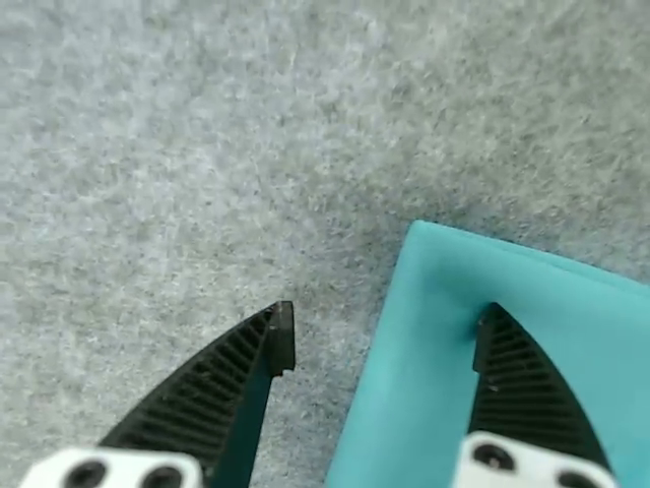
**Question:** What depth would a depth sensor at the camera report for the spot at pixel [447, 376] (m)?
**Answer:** 0.135

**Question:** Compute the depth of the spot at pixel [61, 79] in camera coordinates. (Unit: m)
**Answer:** 0.107

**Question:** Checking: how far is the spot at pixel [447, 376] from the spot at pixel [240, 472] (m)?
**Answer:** 0.071

